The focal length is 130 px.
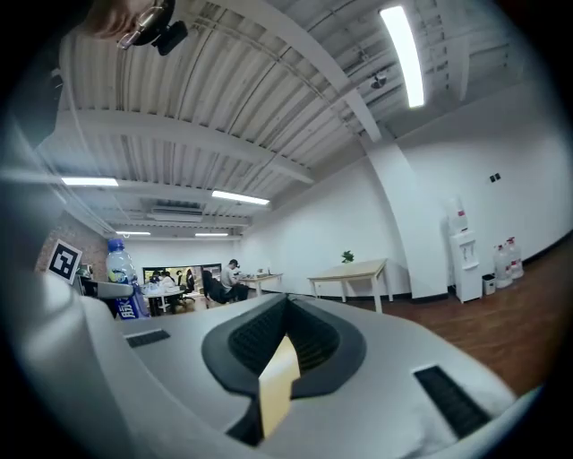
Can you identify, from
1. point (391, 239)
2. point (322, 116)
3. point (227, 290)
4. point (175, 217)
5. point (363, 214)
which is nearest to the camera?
point (322, 116)

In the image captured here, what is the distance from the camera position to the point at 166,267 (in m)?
4.031

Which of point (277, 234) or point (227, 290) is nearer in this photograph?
point (227, 290)

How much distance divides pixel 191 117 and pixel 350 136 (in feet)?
8.095

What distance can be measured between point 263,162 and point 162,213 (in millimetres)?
2871

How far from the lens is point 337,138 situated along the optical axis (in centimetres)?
204.5

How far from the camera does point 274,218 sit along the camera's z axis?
3.989m

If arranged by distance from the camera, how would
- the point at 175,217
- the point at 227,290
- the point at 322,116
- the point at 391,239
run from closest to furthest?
the point at 322,116, the point at 391,239, the point at 227,290, the point at 175,217

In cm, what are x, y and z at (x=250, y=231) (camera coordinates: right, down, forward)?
(-139.4, 13.0, 511.5)

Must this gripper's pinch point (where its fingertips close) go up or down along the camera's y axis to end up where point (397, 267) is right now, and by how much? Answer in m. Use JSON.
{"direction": "down", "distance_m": 0.557}

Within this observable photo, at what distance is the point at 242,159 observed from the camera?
1.853 m

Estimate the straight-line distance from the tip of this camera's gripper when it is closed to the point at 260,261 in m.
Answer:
4.682

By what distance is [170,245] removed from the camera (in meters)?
4.301

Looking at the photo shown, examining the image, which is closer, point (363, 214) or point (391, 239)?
point (391, 239)

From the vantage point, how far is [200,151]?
5.876 feet

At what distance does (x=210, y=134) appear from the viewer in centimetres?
144.8

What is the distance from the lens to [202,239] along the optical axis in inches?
191.91

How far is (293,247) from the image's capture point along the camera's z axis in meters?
3.411

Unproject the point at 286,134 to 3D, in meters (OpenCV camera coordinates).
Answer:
(-0.009, -1.453, 1.857)

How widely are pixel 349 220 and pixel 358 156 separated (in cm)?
116.0

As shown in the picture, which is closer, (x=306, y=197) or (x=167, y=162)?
(x=167, y=162)

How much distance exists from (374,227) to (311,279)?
1.347 m

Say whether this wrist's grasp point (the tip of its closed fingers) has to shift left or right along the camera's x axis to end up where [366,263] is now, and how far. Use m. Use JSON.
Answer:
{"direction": "right", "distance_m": 1.262}

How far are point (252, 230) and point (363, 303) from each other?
13.580 feet

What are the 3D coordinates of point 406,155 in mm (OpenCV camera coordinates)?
(1852, -1130, 1561)

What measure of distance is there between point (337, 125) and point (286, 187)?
197.0 cm

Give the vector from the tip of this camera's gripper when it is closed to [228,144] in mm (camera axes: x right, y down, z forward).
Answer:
(-781, -1191, 1501)
